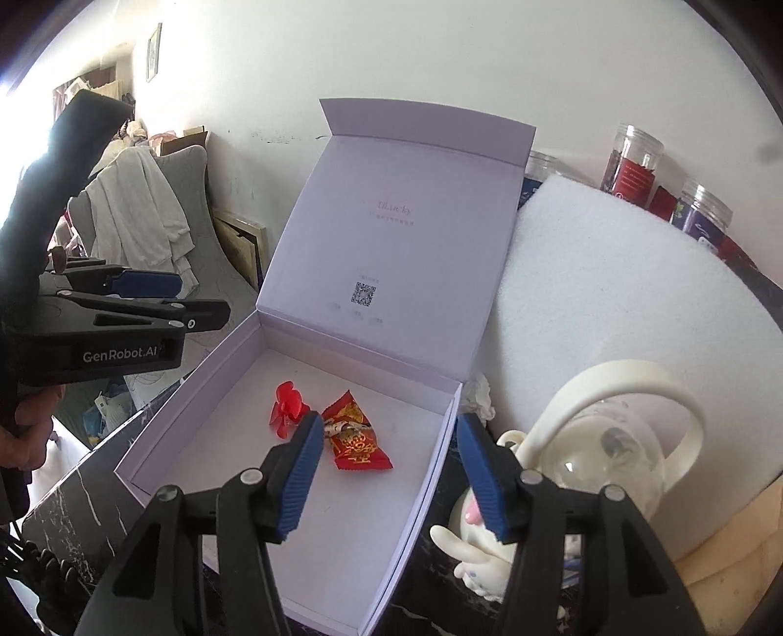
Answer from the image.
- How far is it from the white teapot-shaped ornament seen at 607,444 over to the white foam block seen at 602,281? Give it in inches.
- about 4.7 in
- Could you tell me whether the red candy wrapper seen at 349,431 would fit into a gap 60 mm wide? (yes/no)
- yes
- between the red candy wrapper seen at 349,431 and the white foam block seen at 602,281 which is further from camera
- the red candy wrapper
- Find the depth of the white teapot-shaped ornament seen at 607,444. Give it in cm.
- about 10.7 cm
